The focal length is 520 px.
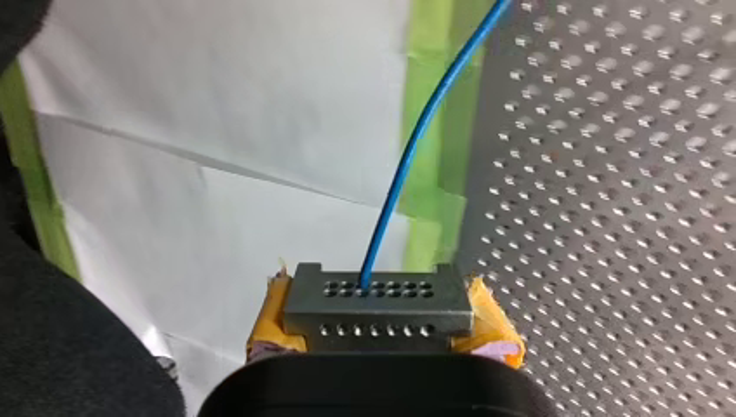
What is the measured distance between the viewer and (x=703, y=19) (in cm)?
28.4

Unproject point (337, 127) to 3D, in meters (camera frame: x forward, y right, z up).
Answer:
(0.392, -0.025, 0.072)

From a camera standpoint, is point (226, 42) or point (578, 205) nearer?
point (578, 205)

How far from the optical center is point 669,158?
322 millimetres

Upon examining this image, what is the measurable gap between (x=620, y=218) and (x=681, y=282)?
61 millimetres

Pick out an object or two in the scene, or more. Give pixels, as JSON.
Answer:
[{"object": "grey connector", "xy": [377, 304]}, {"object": "blue cable", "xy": [410, 152]}]

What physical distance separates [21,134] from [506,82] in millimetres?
477

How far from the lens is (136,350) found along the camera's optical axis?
2.046 feet

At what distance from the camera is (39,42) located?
469mm

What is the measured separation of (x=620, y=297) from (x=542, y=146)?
12.4 cm

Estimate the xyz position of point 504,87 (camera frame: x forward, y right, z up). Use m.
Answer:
(0.336, 0.086, 0.087)

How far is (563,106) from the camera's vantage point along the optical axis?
12.93 inches

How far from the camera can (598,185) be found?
342 millimetres

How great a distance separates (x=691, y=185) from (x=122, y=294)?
559 mm

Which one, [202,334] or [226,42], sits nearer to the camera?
[226,42]

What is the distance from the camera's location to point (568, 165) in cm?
34.3

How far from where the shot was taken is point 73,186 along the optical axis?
1.746 ft

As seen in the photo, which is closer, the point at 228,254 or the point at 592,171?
the point at 592,171
